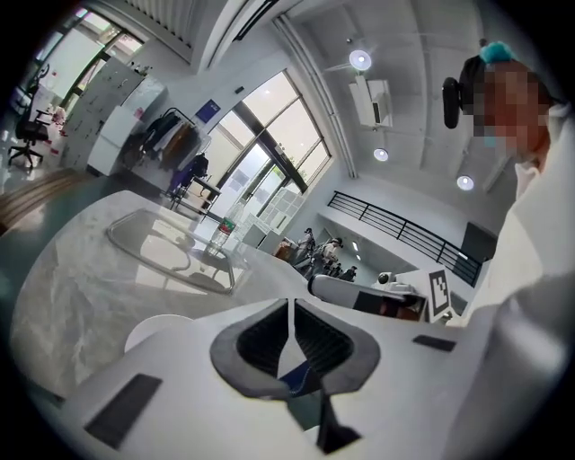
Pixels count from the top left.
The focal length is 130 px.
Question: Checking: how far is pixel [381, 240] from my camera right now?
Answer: 3.868 m from the camera.

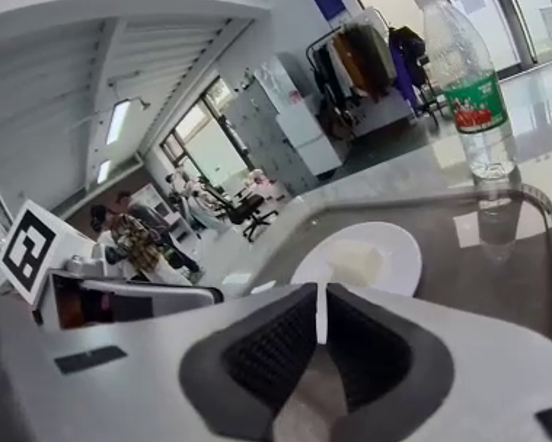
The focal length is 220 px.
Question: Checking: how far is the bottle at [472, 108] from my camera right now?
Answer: 0.148 m from the camera.

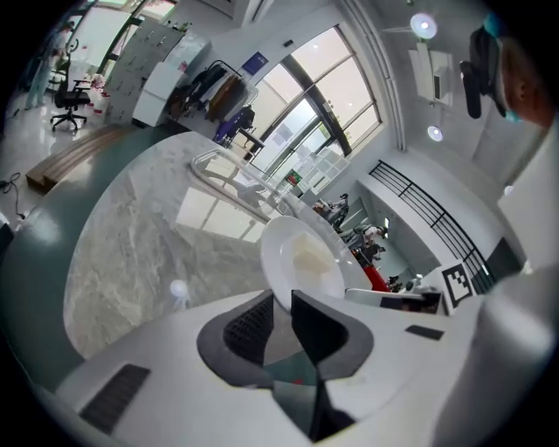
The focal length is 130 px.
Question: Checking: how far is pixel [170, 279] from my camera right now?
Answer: 0.092 m from the camera.

